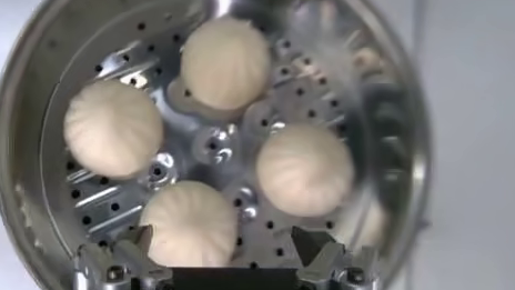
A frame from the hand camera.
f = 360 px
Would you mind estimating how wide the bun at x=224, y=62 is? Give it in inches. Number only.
2.8

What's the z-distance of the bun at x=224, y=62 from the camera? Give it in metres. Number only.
0.276

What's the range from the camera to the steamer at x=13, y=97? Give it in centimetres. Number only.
24.3

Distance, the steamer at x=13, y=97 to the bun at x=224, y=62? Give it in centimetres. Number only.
15.0

